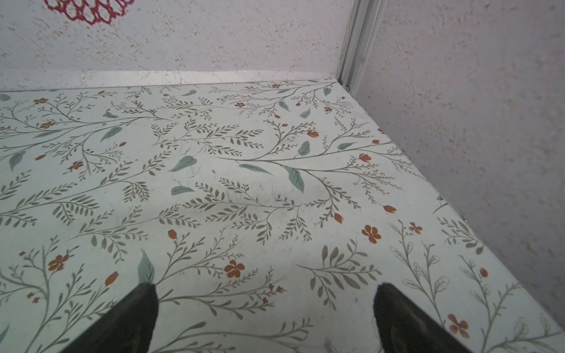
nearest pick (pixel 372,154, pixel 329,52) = pixel 372,154
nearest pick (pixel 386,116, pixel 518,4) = pixel 518,4
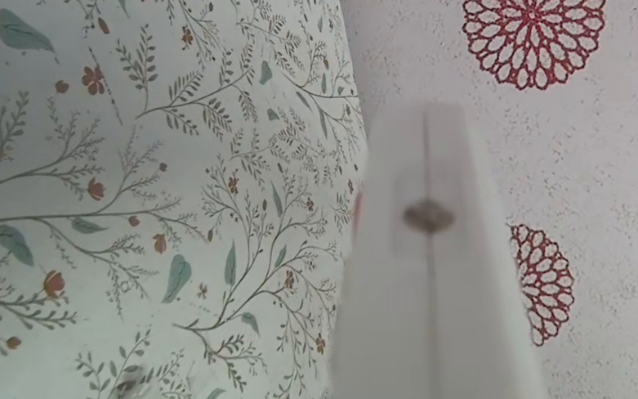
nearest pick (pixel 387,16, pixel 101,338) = pixel 101,338
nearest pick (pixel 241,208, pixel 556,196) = pixel 241,208
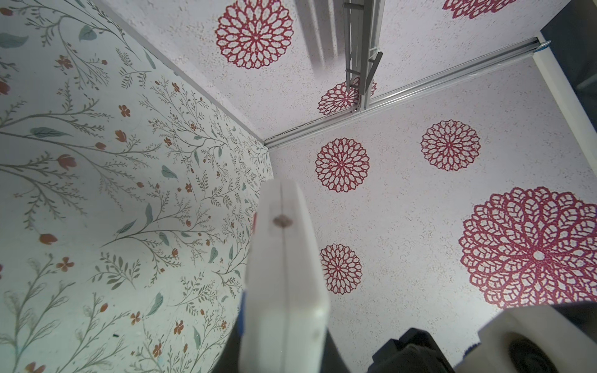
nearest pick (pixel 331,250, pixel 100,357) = pixel 100,357
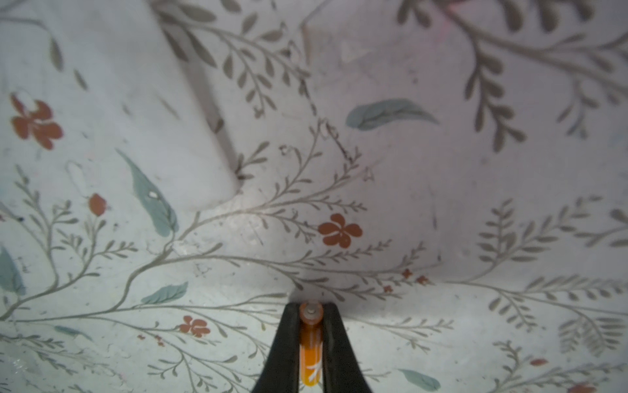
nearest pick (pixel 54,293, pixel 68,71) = pixel 68,71
